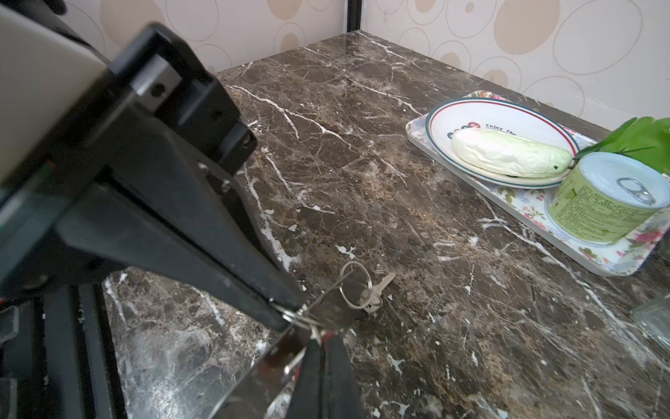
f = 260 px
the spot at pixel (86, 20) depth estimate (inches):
17.1
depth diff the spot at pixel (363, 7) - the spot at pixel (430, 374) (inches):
20.6
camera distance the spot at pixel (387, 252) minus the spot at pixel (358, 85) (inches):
-9.5
